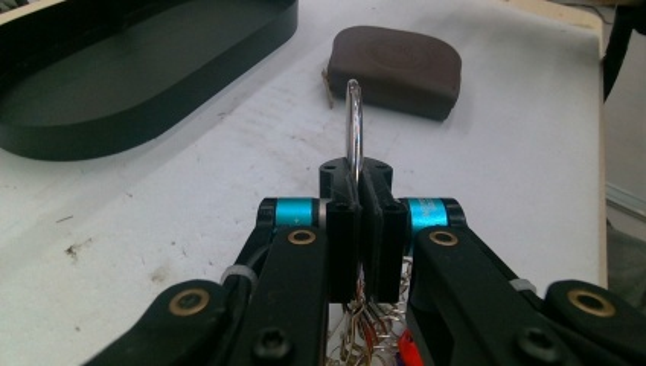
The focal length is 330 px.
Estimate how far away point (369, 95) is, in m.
0.26
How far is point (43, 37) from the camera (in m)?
0.27
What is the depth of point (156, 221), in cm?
19.0
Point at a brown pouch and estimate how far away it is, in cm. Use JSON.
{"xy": [404, 66], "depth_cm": 25.6}
